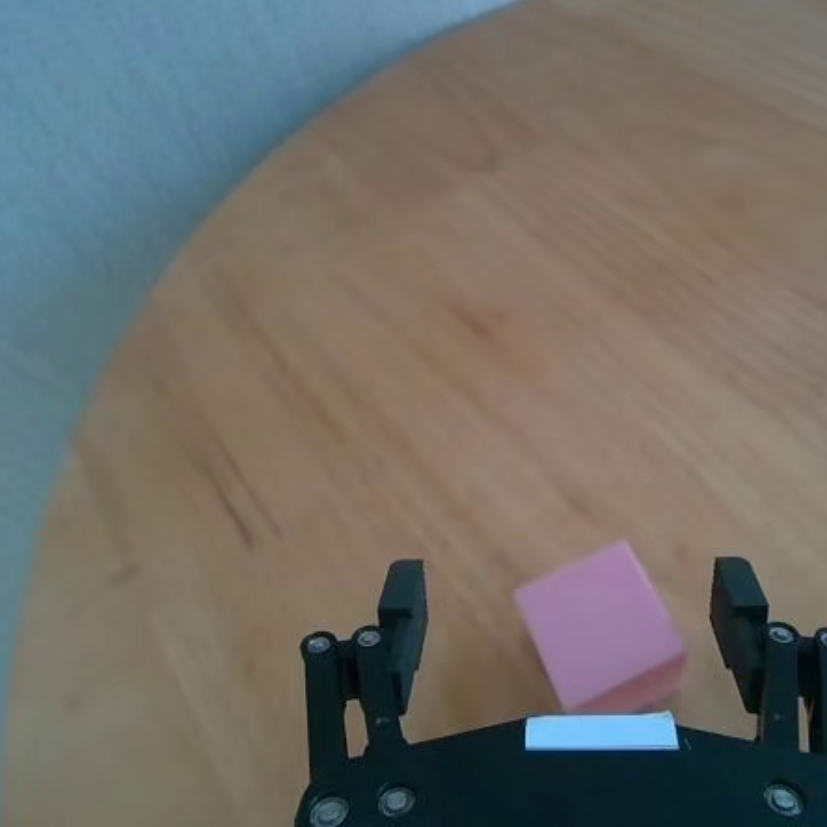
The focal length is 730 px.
From this photo, how wide is the pink cube, in cm?
=> 3.0 centimetres, roughly.
From this vantage point, how far off is the pink cube, in cm?
=> Roughly 16.5 centimetres.
